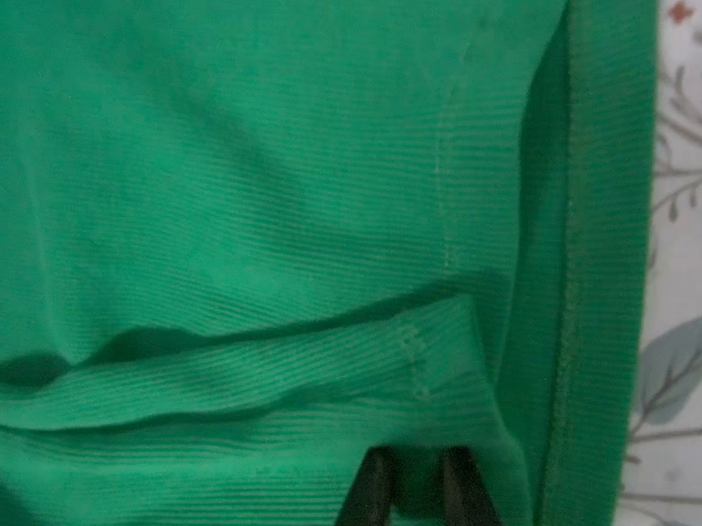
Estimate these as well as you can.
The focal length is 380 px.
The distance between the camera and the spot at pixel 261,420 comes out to 106 mm.
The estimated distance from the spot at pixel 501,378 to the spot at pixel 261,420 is 63 mm.
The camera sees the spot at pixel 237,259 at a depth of 103 mm.
